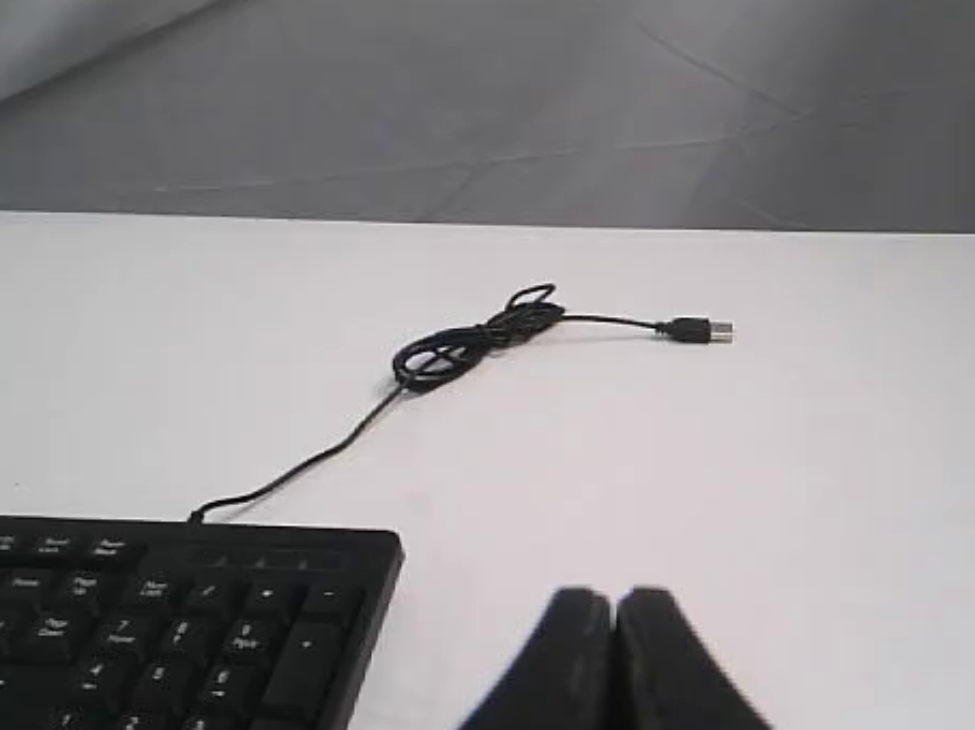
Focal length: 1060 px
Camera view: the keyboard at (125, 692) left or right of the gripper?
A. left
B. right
A.
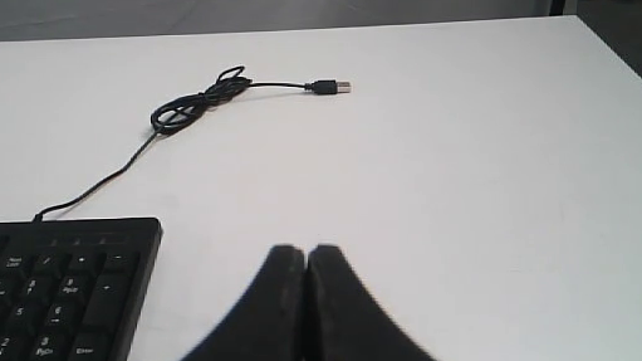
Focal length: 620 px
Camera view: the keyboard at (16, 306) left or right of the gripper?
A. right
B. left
B.
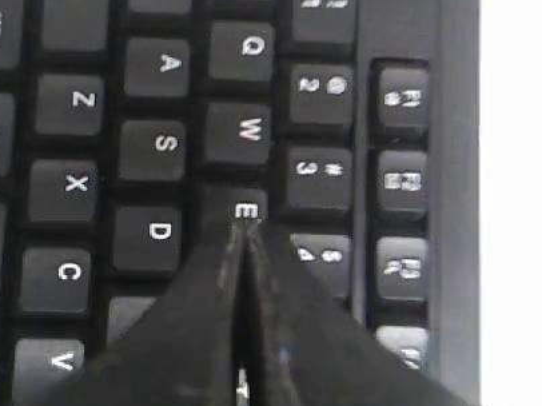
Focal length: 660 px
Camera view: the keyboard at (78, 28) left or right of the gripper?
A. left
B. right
A.
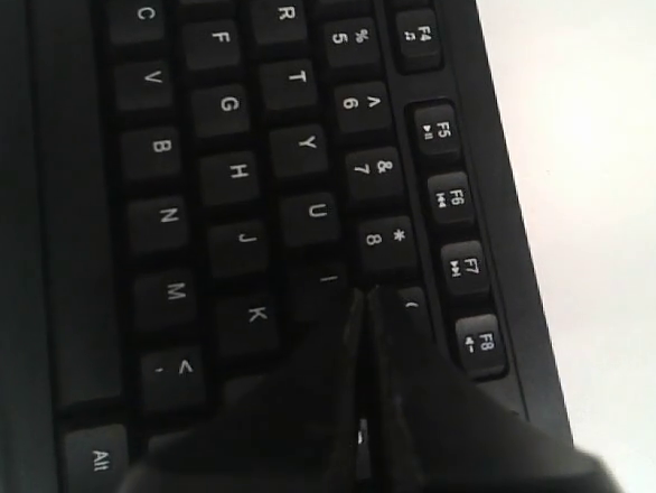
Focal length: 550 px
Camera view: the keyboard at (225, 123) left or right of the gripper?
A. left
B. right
A.
